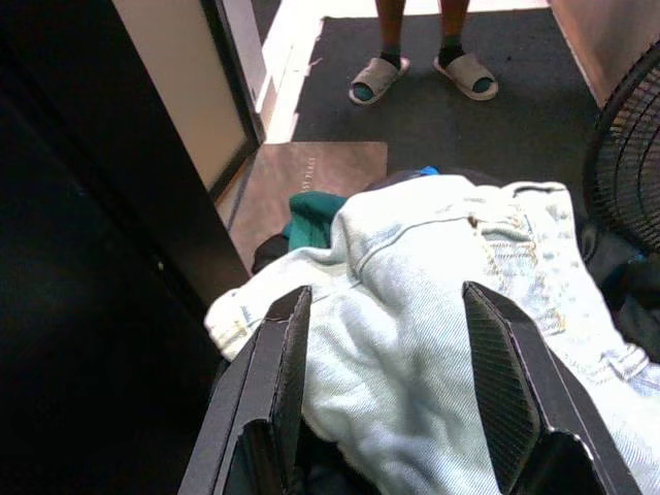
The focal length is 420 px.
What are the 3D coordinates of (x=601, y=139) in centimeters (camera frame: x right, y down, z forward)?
(26.3, -10.6, 40.5)

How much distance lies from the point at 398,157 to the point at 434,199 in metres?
0.84

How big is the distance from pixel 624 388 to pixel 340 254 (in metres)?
0.15

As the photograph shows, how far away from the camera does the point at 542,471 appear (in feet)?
0.23

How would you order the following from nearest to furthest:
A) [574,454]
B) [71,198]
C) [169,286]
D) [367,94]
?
[574,454] < [71,198] < [169,286] < [367,94]

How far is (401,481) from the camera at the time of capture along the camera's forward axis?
19.5 cm

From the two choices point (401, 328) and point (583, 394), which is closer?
point (583, 394)

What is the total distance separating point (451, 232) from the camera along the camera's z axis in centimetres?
20.9

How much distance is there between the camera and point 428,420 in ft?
0.63

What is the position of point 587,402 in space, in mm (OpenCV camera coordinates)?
(43, 26, 70)

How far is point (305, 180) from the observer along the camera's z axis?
1015mm

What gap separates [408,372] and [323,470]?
84 millimetres

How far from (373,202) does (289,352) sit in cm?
15.1

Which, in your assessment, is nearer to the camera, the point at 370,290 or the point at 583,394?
the point at 583,394

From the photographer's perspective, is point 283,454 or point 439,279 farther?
point 439,279

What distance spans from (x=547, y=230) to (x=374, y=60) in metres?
1.04

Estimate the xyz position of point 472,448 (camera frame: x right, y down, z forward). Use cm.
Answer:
(6.1, 8.7, 18.0)

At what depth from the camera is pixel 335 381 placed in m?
0.21

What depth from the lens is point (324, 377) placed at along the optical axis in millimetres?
216

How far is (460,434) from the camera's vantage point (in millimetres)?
183

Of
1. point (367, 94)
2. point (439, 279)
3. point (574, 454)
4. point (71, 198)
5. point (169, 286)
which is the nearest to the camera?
point (574, 454)

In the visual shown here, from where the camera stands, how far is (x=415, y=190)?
9.03 inches

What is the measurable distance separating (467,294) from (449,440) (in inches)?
4.18
